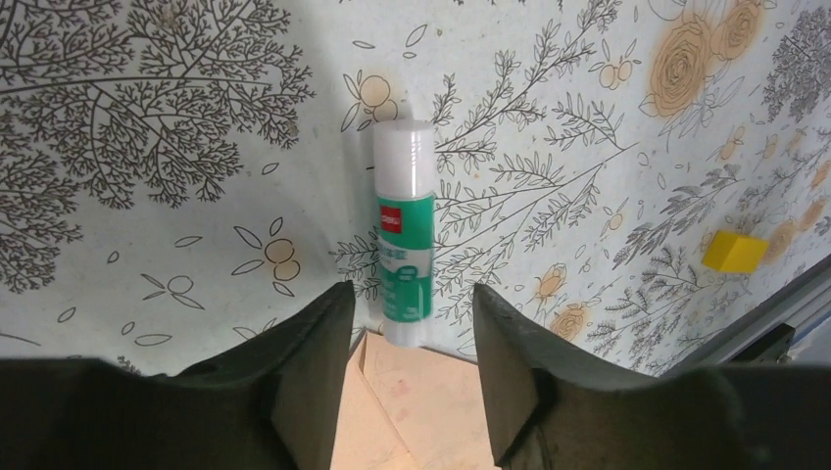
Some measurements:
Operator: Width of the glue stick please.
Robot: approximately 18 millimeters
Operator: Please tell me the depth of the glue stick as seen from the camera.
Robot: approximately 130 millimeters
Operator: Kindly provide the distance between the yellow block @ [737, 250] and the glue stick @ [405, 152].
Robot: approximately 256 millimeters
